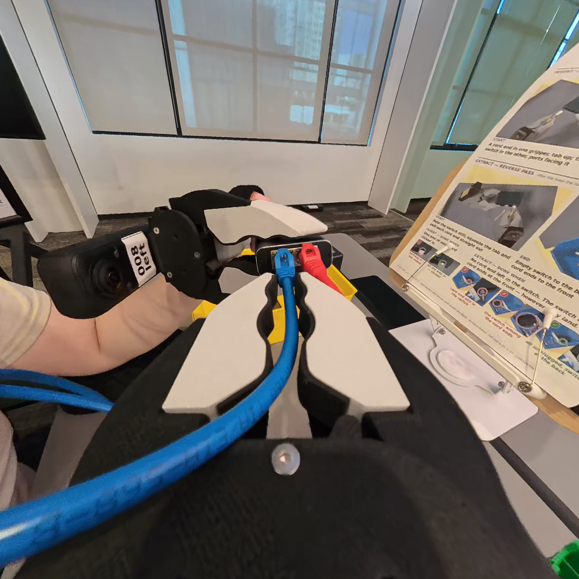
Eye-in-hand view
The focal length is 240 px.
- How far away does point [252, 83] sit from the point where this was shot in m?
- 2.37 meters
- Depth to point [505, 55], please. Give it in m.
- 3.18 meters
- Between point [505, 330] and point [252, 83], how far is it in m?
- 2.98 meters
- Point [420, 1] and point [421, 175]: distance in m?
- 1.84 meters
